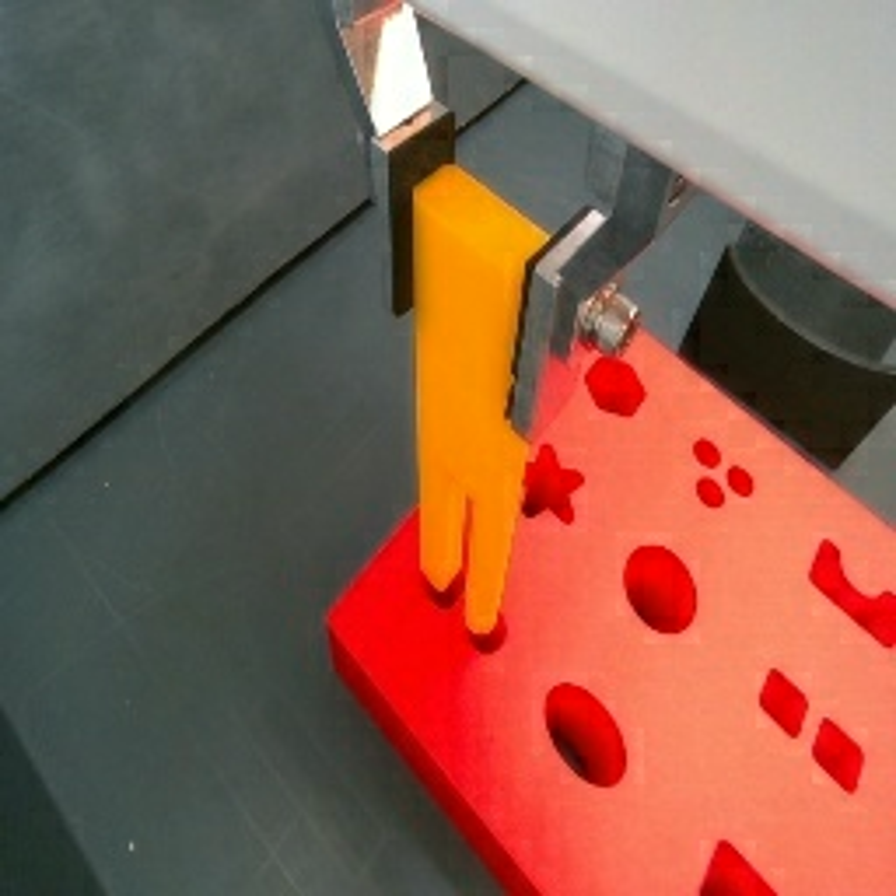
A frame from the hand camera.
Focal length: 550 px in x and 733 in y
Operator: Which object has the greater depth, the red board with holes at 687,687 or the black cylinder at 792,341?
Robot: black cylinder
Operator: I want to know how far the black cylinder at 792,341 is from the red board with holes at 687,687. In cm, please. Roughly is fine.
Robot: 20
